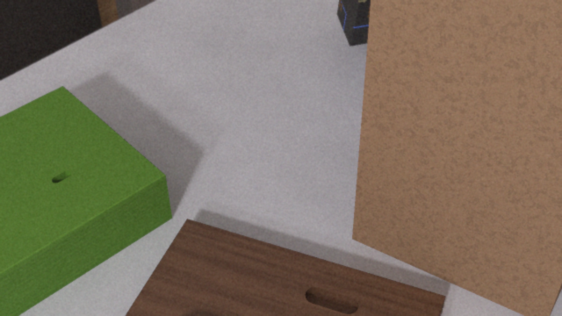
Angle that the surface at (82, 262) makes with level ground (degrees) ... 90
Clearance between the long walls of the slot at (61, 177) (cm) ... 0.4
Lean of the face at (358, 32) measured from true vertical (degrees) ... 14
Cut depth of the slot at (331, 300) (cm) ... 0.5
